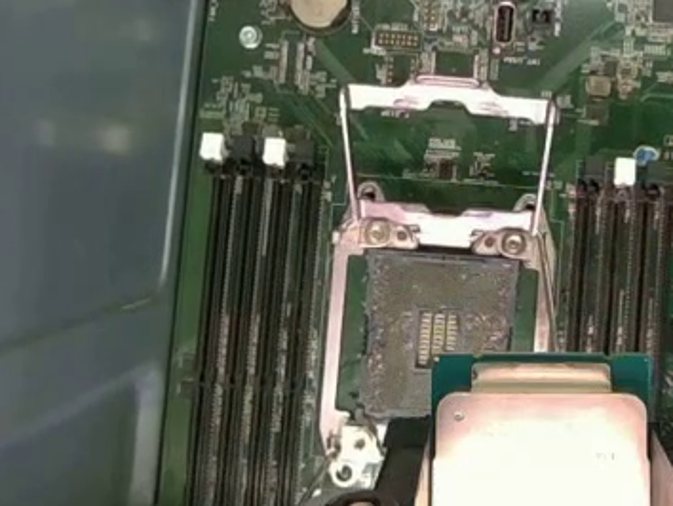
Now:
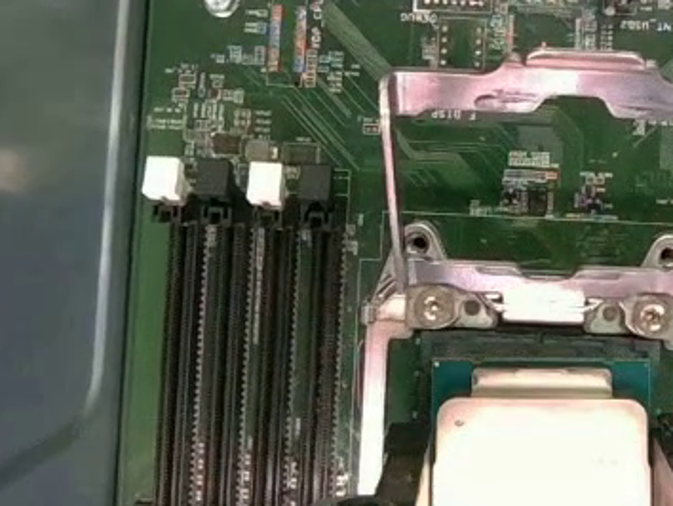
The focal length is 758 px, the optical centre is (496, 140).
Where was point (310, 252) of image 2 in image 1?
[300, 196]
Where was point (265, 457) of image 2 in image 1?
[267, 328]
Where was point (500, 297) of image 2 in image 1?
[418, 228]
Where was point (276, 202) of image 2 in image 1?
[281, 164]
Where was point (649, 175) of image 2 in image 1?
[518, 156]
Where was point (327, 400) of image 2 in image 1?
[308, 292]
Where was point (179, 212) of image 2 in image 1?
[220, 168]
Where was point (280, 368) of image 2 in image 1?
[279, 270]
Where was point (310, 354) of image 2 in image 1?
[298, 262]
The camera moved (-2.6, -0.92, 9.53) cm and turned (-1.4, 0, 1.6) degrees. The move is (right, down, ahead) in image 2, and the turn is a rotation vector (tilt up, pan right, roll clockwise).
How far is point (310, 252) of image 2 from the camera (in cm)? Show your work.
Same point in image 1: (300, 196)
Lens distortion: small
Without the rotation = (300, 196) rotated by (1.4, 0, -1.6) degrees = (302, 183)
Shift in y = 183 - 252 = -69 px
Pixels from centre = 183 - 140 = 43 px
Depth = (focal length * move down - pixels from centre * move ahead) / shift = (758 * (-0.92) - 43 * 9.53) / (-69) = (-697.36 - 409.79) / (-69) = -1107.15 / (-69) = 16.0 cm
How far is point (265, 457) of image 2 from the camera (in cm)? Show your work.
Same point in image 1: (267, 328)
Lens distortion: small
Without the rotation = (267, 328) rotated by (1.4, 0, -1.6) degrees = (273, 315)
Shift in y = 315 - 457 = -142 px
Pixels from centre = 315 - 140 = 175 px
Depth = (focal length * move down - pixels from centre * move ahead) / shift = (758 * (-0.92) - 175 * 9.53) / (-142) = (-697.36 - 1667.75) / (-142) = -2365.11 / (-142) = 16.7 cm
